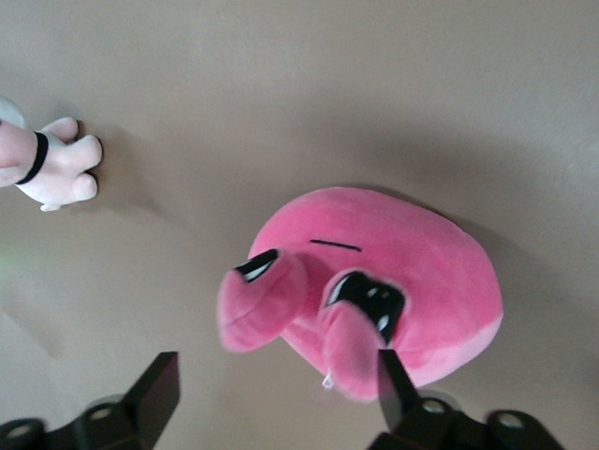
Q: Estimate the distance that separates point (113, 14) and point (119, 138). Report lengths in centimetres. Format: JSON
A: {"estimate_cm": 15.1}
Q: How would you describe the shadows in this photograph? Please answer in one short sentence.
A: The shadows cast on the surface are soft and diffuse.
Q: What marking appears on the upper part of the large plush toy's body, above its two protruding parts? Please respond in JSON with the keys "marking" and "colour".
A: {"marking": "short thin line", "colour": "black"}
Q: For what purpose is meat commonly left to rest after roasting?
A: To help it retain its juices
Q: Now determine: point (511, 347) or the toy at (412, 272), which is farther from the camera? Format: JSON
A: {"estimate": "point (511, 347)"}
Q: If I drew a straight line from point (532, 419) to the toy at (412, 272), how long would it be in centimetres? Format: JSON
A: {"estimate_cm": 9.2}
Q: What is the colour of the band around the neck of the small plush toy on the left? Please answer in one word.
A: Black
